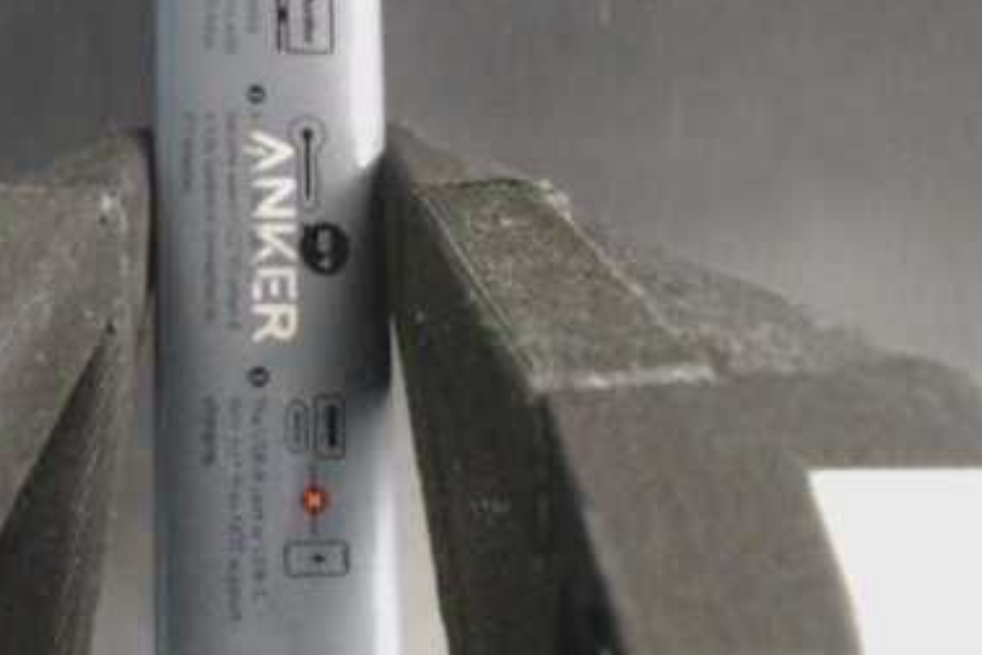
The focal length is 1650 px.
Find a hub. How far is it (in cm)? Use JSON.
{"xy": [266, 14], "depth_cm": 15.6}
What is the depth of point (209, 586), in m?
0.153
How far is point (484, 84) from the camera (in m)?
0.239
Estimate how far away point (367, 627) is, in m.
0.153
